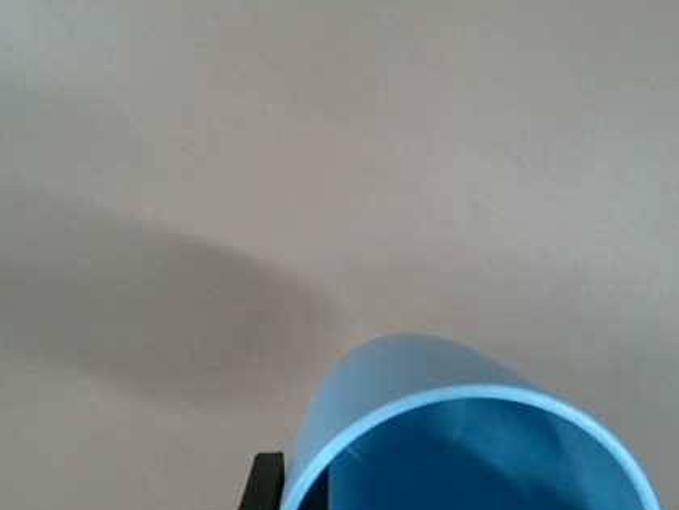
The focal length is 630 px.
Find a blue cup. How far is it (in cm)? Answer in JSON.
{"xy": [440, 442], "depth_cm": 21.6}
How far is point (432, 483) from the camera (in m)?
0.207
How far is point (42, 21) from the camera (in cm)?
25.8
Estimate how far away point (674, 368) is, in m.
0.306
